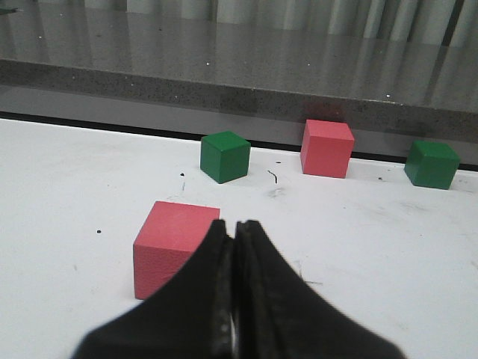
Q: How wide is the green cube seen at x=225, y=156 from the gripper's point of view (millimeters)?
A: 67
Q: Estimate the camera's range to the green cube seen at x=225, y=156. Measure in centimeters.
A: 46.4
